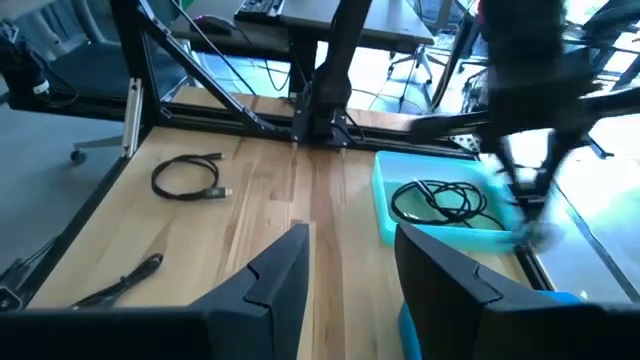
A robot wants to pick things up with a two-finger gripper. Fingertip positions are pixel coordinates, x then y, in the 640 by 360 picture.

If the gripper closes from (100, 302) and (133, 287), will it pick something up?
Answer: No

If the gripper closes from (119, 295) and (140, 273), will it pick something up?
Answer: No

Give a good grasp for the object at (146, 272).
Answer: [[121, 273], [135, 297]]

